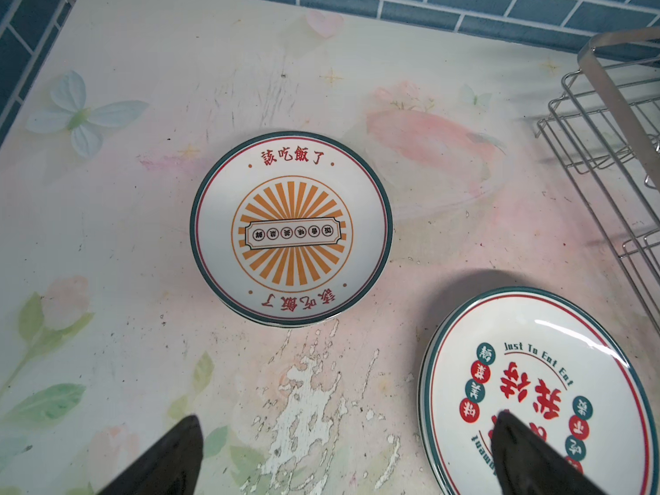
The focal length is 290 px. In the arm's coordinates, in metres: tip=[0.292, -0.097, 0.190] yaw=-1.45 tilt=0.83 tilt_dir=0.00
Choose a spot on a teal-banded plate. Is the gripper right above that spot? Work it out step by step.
Teal-banded plate: at (522, 354)
Where the gripper would land: (314, 394)
Offset right in the image ≈ 0.198 m
Offset up in the image ≈ 0.029 m
Image right, in the arm's axes = (cos(yaw), sin(yaw)) = (cos(-1.45), sin(-1.45)) = (0.121, -0.993)
Image up, in the arm's axes = (-sin(yaw), cos(yaw)) = (0.993, 0.121)
Move = offset right * image right + offset up * image up = 0.198 * (0.121, -0.993) + 0.029 * (0.993, 0.121) = (0.053, -0.193) m
Target = tip + move = (0.292, -0.097) + (0.053, -0.193) = (0.345, -0.290) m
Length of the move = sqrt(0.053^2 + (-0.193)^2) = 0.200 m
Lined up (within 0.02 m)? 0.200 >= 0.02, so no
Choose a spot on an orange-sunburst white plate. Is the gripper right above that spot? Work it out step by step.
Orange-sunburst white plate: at (290, 221)
Where the gripper would land: (314, 394)
Offset right in the image ≈ -0.028 m
Offset up in the image ≈ 0.142 m
Image right, in the arm's axes = (cos(yaw), sin(yaw)) = (cos(-1.45), sin(-1.45)) = (0.121, -0.993)
Image up, in the arm's axes = (-sin(yaw), cos(yaw)) = (0.993, 0.121)
Move = offset right * image right + offset up * image up = -0.028 * (0.121, -0.993) + 0.142 * (0.993, 0.121) = (0.138, 0.045) m
Target = tip + move = (0.292, -0.097) + (0.138, 0.045) = (0.430, -0.052) m
Length of the move = sqrt(0.138^2 + 0.045^2) = 0.145 m
Lined up (within 0.02 m)? 0.145 >= 0.02, so no
